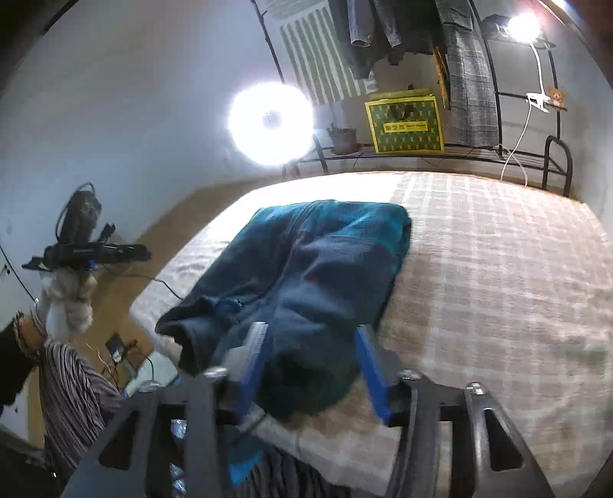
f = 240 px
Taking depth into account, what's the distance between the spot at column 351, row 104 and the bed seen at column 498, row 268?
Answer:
About 1098 mm
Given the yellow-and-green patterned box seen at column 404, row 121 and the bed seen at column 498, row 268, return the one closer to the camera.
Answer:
The bed
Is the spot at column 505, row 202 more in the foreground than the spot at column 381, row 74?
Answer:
Yes
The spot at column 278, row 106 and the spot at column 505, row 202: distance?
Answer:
About 787 mm
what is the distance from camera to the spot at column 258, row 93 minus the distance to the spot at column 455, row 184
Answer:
About 204 mm
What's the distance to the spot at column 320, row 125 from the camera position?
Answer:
About 1161 mm
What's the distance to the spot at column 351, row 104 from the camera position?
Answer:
About 990 mm
